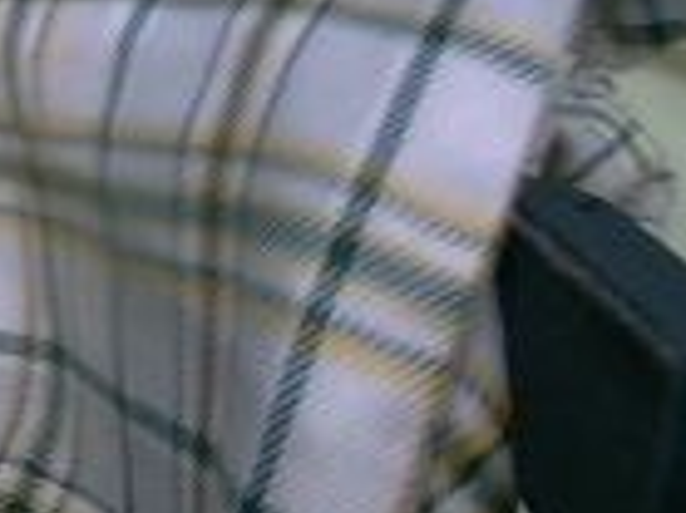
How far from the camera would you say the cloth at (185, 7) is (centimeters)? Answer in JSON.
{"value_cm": 10.2}
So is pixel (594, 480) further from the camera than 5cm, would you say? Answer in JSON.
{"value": true}
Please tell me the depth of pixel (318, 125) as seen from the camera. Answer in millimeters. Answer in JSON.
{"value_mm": 90}
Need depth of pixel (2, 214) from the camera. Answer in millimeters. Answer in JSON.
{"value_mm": 135}
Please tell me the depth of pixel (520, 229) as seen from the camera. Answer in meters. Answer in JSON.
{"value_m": 0.094}
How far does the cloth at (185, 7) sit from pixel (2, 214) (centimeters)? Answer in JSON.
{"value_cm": 4.8}
